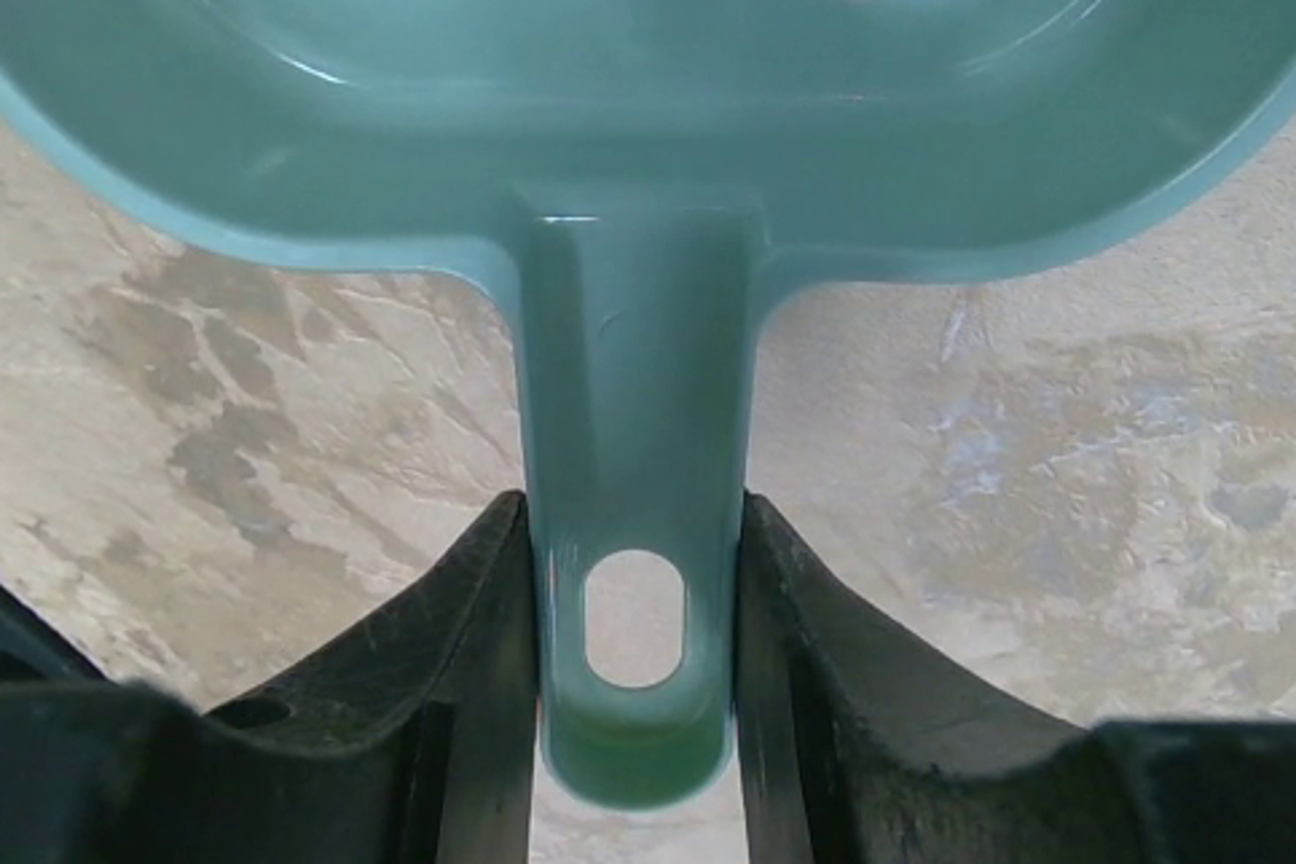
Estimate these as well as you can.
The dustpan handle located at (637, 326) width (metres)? Around 0.025 metres
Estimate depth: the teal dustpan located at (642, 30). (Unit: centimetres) Around 12.8 centimetres
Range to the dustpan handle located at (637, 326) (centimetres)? Around 11.8 centimetres
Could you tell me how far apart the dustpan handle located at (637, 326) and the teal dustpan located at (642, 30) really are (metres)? Around 0.038 metres
